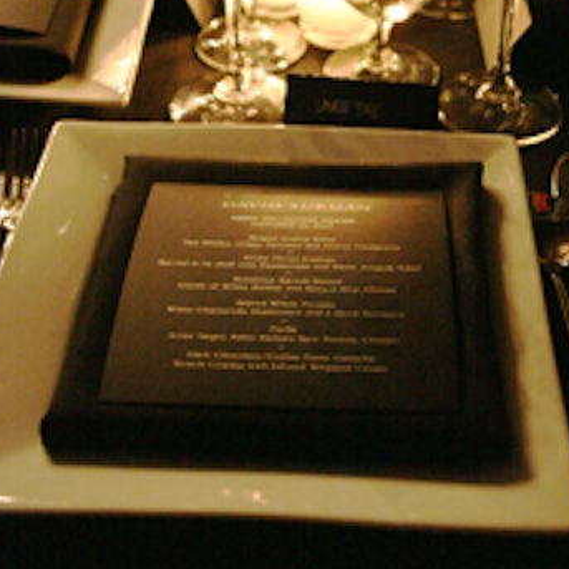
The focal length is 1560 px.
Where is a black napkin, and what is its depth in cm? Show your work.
Pixel: (294, 413)
Opposite edges: (65, 364), (493, 340)
Apparent span = √((493 - 65)² + (364 - 340)²) = 429 px
Real span ≈ 18.3 cm
Depth = focal length · real span / apparent span = 1560 · 18.3 / 429 = 66.5 cm
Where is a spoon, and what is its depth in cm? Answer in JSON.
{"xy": [553, 259], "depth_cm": 79.5}
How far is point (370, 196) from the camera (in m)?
0.765
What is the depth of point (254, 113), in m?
0.918
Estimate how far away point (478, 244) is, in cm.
74.0
